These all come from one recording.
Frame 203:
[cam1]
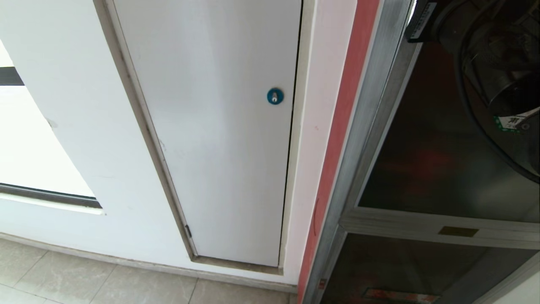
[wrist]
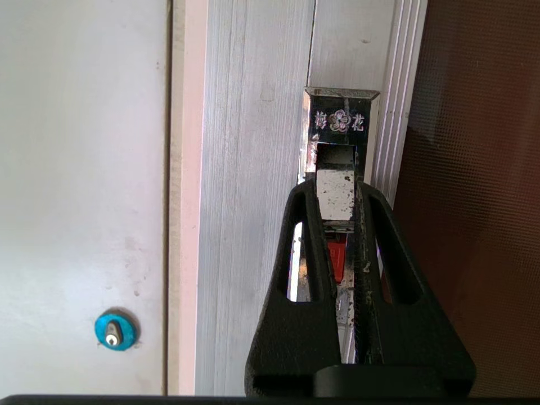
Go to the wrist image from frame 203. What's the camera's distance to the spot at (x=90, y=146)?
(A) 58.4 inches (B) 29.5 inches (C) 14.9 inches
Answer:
C
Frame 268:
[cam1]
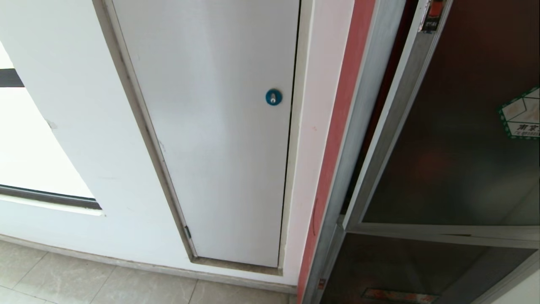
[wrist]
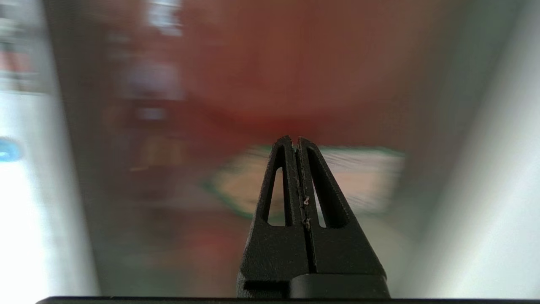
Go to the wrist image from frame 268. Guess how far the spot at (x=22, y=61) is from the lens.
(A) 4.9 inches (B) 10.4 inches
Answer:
B
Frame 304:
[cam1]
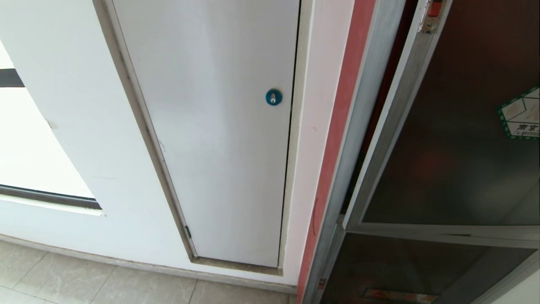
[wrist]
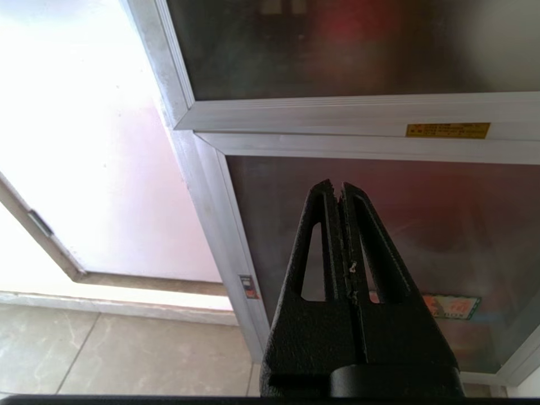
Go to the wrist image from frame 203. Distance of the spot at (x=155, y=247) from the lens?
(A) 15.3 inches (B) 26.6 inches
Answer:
A
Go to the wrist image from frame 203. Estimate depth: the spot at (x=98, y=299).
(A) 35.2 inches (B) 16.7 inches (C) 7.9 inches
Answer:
B
